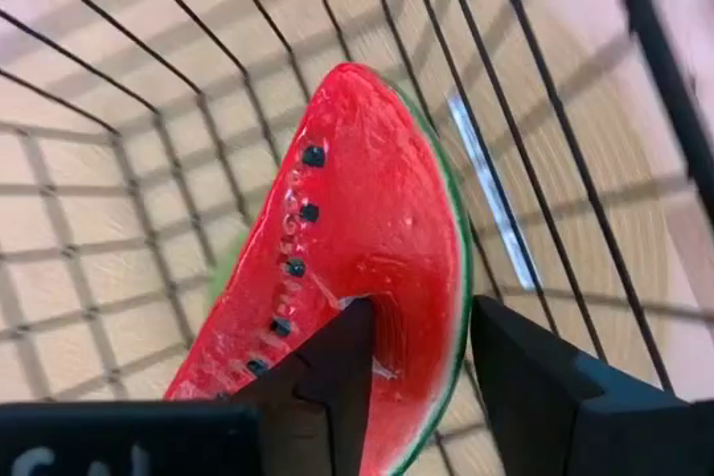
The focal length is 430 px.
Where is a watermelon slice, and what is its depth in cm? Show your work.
Position in the image: (360, 230)
Edges: (254, 227), (466, 331)
Span in the image = √((466 - 254)² + (331 - 227)²) = 236 px
Real span ≈ 6.4 cm
Distance from the camera = focal length · real span / span in the image = 430 · 6.4 / 236 = 11.7 cm
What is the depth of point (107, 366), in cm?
22.5
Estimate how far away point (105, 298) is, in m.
0.225
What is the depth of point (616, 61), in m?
0.195
